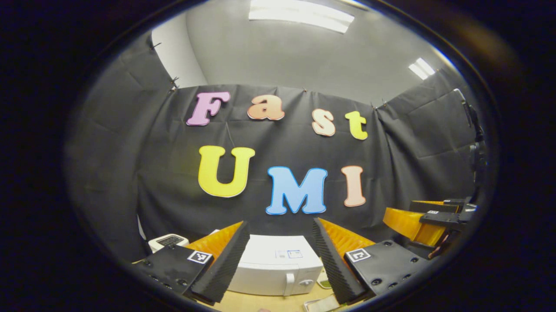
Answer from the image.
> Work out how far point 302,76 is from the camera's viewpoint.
approximately 182.4 cm
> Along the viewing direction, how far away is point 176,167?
approximately 68.1 cm
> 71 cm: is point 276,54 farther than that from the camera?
yes
